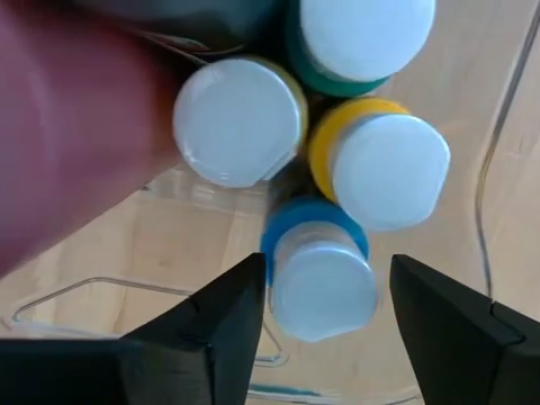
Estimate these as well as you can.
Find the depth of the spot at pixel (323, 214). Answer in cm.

Roughly 10.4 centimeters.

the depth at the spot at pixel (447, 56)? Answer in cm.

It's 16.7 centimeters away.

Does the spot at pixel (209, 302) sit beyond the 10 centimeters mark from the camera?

no

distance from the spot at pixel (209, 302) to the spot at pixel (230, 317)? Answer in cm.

Somewhere around 0.6 centimeters.

